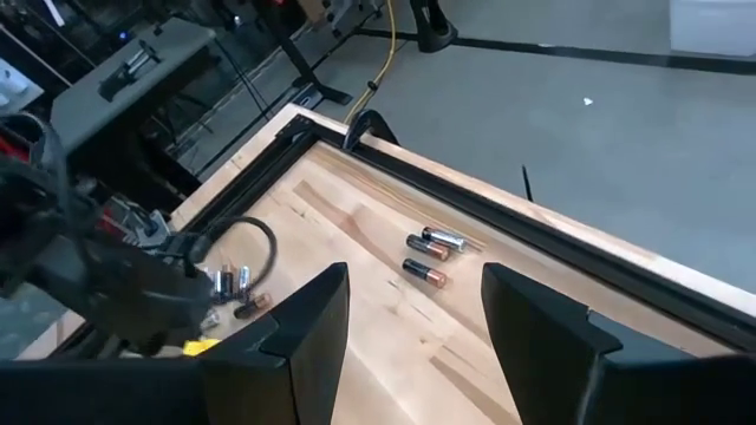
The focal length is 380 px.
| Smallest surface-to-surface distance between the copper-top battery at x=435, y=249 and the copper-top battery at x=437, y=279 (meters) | 0.012 m |
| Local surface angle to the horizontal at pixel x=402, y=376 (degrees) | 0 deg |
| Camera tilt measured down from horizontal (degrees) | 43 deg |
